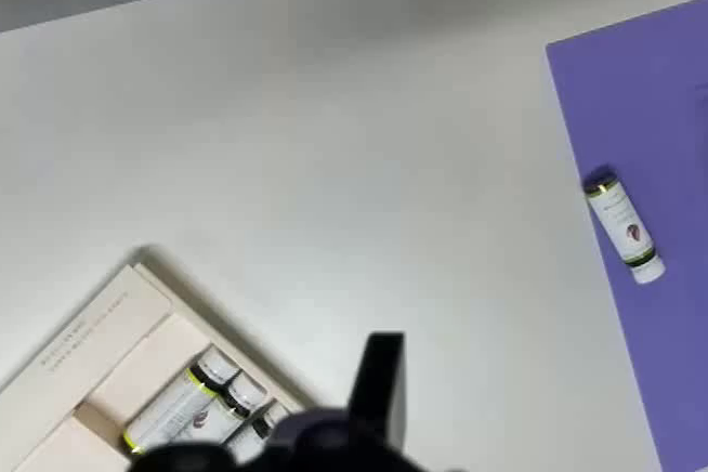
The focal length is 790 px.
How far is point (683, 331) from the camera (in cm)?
57.7
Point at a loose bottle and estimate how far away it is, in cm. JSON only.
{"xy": [624, 224], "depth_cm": 53.2}
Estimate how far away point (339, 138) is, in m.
0.498
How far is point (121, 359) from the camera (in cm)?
47.7
